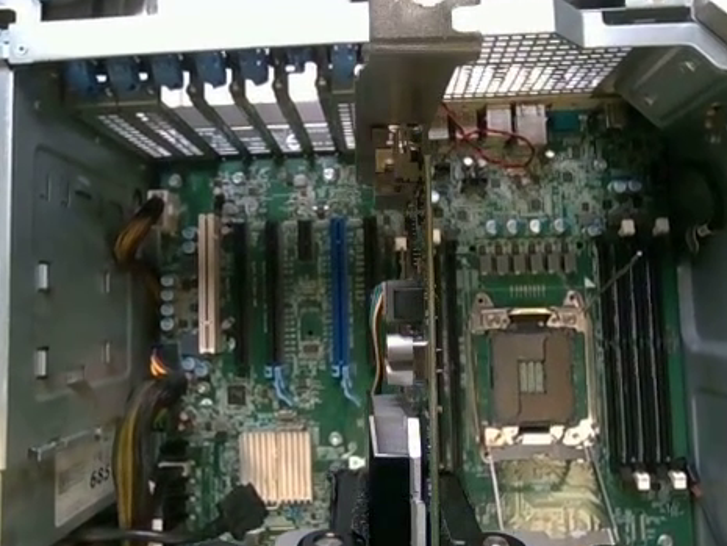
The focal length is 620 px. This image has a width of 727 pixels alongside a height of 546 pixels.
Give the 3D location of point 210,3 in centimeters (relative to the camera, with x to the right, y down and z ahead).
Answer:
(-10.7, -18.7, 42.1)

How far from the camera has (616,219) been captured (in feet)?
1.25

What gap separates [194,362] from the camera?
0.38 meters

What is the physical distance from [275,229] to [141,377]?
0.12 meters

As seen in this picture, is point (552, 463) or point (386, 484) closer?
point (386, 484)

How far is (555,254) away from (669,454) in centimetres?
13.6

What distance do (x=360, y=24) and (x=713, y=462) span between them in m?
0.30

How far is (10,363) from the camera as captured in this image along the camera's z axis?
245 millimetres

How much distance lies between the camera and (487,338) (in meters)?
0.38

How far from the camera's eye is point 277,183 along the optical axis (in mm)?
396

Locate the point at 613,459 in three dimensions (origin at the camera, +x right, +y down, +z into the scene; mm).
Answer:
(149, 111, 370)

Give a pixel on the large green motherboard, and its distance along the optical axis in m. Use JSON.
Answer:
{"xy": [294, 330], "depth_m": 0.388}

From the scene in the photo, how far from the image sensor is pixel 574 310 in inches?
14.91

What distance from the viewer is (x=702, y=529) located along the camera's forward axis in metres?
0.36

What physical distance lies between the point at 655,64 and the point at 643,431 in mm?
212

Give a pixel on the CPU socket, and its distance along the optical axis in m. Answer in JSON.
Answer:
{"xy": [535, 387], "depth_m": 0.379}

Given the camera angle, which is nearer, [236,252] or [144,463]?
[144,463]

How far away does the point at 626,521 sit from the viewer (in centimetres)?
37.2

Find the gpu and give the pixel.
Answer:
[424,269]
